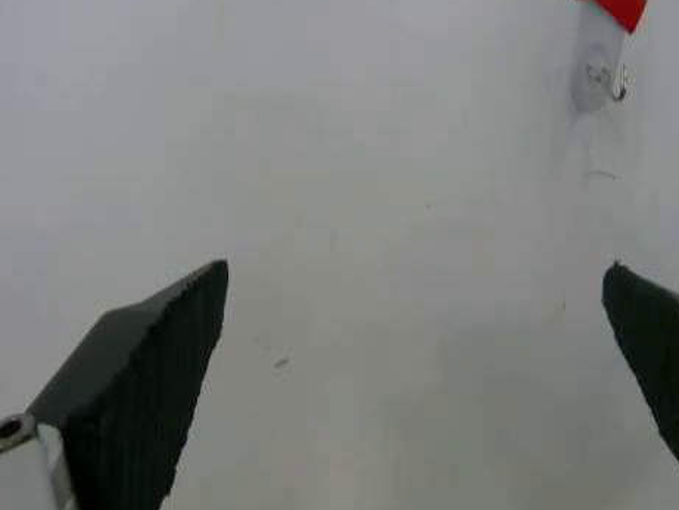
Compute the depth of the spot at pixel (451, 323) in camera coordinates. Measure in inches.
15.9
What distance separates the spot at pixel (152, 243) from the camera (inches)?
14.5
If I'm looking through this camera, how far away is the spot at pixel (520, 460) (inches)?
17.4
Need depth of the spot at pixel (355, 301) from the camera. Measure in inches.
15.5
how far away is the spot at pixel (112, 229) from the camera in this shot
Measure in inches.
14.3
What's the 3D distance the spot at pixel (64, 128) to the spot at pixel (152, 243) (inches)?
3.2
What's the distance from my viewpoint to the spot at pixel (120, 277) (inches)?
14.6
